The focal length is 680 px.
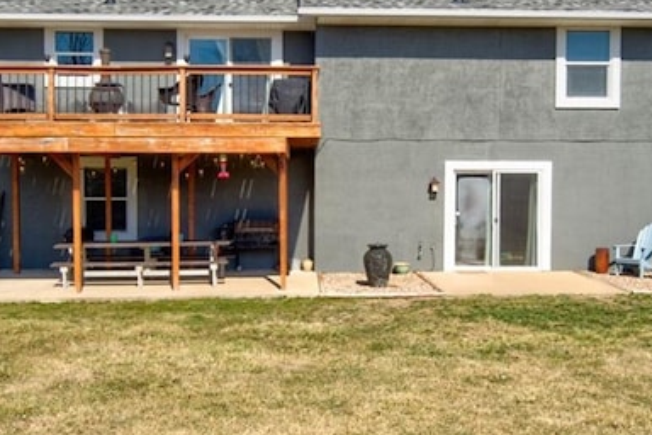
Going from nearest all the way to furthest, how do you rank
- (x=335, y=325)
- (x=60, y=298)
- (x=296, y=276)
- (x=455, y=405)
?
(x=455, y=405) < (x=335, y=325) < (x=60, y=298) < (x=296, y=276)

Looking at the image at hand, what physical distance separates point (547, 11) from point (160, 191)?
8.24 meters

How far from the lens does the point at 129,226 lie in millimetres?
13769

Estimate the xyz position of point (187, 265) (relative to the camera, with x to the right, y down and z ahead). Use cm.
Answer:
(-247, 87, 1213)

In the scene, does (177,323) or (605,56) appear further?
(605,56)

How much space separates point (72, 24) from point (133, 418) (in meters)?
10.4

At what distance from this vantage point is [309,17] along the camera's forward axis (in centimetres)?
1287

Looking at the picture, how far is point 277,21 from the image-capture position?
13248mm

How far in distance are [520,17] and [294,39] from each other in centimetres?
440

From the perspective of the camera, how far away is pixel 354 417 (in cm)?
521

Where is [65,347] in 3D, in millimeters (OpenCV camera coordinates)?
(-2884, 1437, 7496)

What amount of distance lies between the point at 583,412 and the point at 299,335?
3597mm

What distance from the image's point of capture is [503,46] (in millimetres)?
13368

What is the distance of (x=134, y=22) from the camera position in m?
13.3

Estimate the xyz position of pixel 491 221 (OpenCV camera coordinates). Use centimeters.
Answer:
(325, 9, 1341)

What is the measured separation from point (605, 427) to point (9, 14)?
12642mm

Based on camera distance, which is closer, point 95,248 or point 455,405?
point 455,405

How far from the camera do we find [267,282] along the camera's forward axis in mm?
11945

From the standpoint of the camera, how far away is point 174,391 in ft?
19.3

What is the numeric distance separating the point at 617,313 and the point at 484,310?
1783 millimetres

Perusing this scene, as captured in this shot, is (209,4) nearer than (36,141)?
No

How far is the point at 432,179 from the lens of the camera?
13.2m

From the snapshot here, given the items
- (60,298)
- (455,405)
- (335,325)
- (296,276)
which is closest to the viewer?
(455,405)
